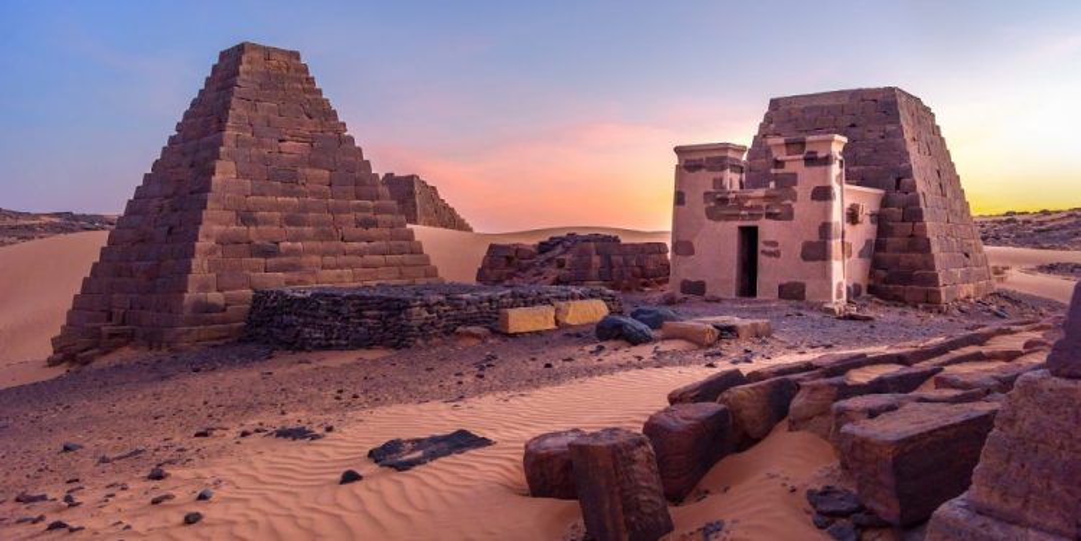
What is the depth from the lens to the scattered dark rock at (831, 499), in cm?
404.3
